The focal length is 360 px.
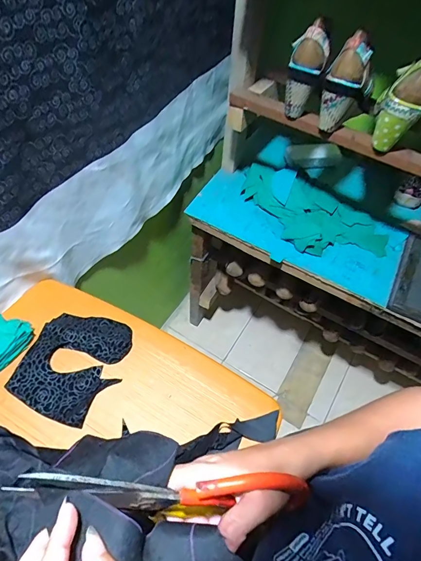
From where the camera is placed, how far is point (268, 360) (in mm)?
1354

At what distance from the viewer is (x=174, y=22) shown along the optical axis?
1.835 feet

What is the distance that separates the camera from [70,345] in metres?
0.56

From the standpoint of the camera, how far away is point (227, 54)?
2.343 ft

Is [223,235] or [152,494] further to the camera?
[223,235]

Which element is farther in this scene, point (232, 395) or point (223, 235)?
point (223, 235)

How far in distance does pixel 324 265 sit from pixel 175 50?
1.686 ft

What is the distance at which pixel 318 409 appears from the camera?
122.6cm

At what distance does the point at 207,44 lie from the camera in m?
0.66

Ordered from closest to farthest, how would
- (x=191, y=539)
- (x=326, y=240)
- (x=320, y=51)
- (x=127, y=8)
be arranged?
(x=191, y=539) < (x=127, y=8) < (x=320, y=51) < (x=326, y=240)

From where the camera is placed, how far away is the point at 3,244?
1.701 feet

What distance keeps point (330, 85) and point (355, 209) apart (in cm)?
40.6

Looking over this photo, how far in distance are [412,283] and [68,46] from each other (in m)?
0.79

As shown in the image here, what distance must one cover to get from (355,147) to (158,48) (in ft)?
1.26

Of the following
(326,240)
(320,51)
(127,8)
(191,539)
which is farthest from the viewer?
(326,240)

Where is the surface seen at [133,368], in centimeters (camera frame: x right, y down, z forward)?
(-11.6, 13.3, 54.9)

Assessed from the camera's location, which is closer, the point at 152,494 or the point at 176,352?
the point at 152,494

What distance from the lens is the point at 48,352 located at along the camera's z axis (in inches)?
21.47

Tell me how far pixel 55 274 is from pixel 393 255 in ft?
2.48

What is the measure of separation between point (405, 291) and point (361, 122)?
374 millimetres

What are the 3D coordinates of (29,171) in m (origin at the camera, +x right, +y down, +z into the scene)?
(-0.245, -0.147, 0.489)

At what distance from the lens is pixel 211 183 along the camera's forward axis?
35.33 inches

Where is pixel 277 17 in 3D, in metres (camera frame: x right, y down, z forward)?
(0.108, -0.425, 0.584)
